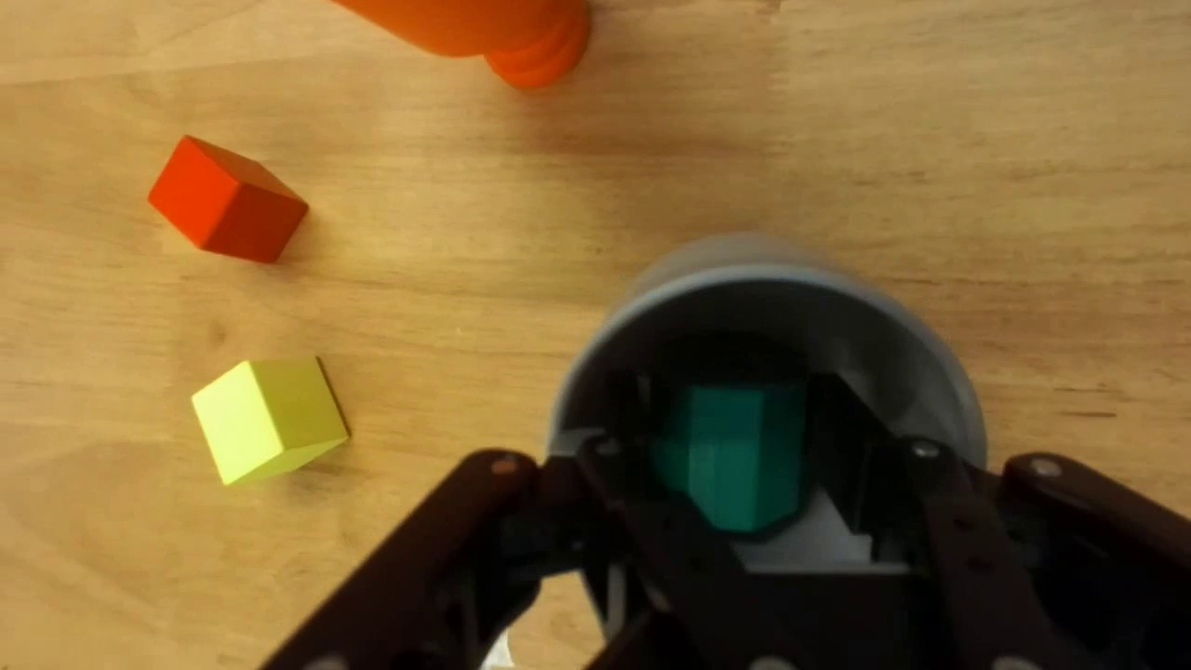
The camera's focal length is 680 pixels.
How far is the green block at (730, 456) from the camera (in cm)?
15.8
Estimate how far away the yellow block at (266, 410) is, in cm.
23.4
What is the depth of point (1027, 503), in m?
0.12
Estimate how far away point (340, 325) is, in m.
0.25
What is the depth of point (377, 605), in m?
0.09
